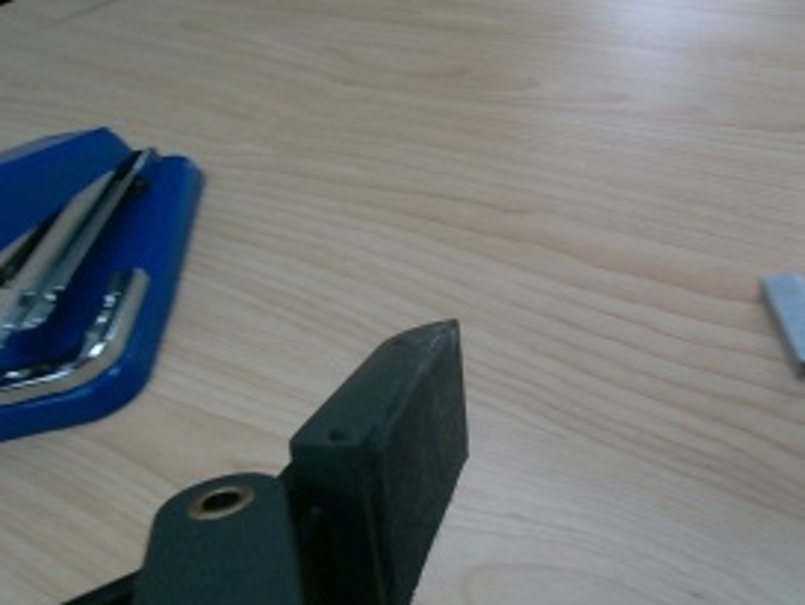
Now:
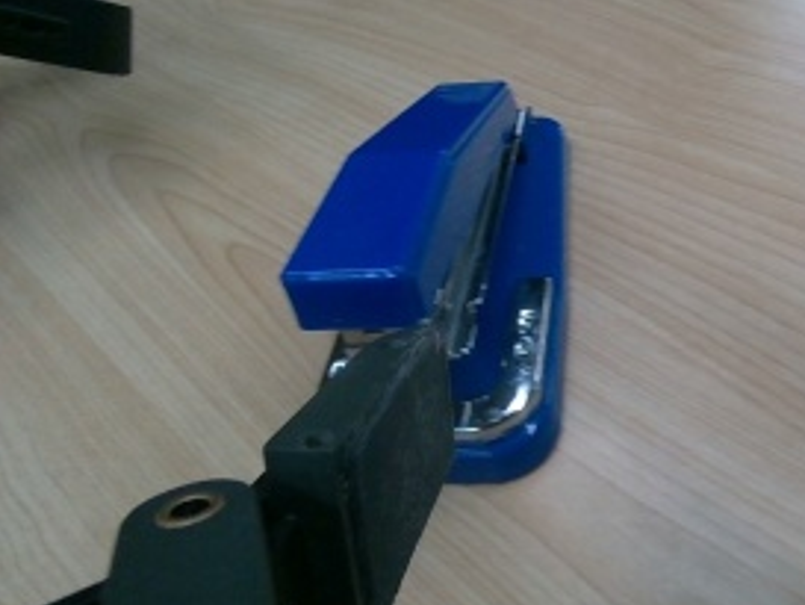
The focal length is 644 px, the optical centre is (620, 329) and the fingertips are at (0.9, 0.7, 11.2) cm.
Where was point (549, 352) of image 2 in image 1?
[139, 321]
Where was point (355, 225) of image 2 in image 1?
out of view
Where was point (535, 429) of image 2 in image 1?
[117, 374]
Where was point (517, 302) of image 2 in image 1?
[107, 289]
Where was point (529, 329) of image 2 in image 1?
[113, 305]
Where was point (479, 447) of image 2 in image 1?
[64, 392]
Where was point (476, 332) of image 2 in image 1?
[48, 310]
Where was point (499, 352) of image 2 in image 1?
[84, 325]
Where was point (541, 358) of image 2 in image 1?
[121, 324]
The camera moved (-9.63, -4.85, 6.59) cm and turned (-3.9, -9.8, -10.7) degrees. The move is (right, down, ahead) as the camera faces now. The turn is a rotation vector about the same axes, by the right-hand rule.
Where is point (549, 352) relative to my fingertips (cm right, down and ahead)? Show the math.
Same point in image 1: (139, 321)
Lens distortion: small
Corrected for the turn = (139, 321) rotated by (3.9, 9.8, 10.7) degrees = (302, 209)
Shift in x = 302 - 549 = -247 px
Pixels from centre = 302 - 620 = -318 px
Depth = (focal length × move right - pixels from centre × move ahead) / shift = (644 × (-9.63) - (-318) × 6.59) / (-247) = (-6201.72 - (-2095.62)) / (-247) = -4106.1 / (-247) = 16.6 cm
Right of the camera = (x - centre x) × depth / focal length = (549 - 620) × 16.6 / 644 = -1.8 cm
Down from the camera = (y - centre y) × depth / focal length = (352 - 329) × 16.6 / 644 = 0.6 cm
From the fingertips = (right, down, depth) - fingertips = (-1.8, 0.6, 16.6) - (0.9, 0.7, 11.2) = (-2.7, -0.1, 5.4) cm
Between the fingers? no
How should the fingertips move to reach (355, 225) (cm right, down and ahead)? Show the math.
Same point in image 1: out of view, so can't triangulate
Estimated depth ≈ 12.1 cm
Right of the camera = (x - centre x) × depth / focal length = (355 - 620) × 12.1 / 644 = -5.0 cm
Down from the camera = (y - centre y) × depth / focal length = (225 - 329) × 12.1 / 644 = -2.0 cm
From the fingertips = (right, down, depth) - fingertips = (-5.0, -2.0, 12.1) - (0.9, 0.7, 11.2) = (-5.9, -2.7, 0.9) cm
Between the fingers? no
